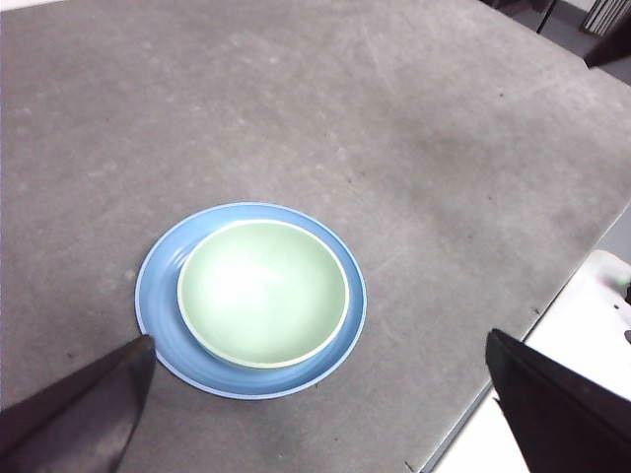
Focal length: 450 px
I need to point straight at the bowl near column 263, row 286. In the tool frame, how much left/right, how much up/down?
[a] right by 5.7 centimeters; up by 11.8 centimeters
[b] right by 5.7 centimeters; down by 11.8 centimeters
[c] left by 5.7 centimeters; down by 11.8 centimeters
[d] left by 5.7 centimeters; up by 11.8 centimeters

c

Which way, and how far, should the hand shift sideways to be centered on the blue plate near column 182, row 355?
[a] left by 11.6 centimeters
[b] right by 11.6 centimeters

a

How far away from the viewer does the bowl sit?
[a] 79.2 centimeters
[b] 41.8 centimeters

b

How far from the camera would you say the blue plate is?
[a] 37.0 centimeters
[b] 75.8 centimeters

a

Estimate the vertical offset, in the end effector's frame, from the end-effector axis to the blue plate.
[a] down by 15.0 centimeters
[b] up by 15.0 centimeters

a

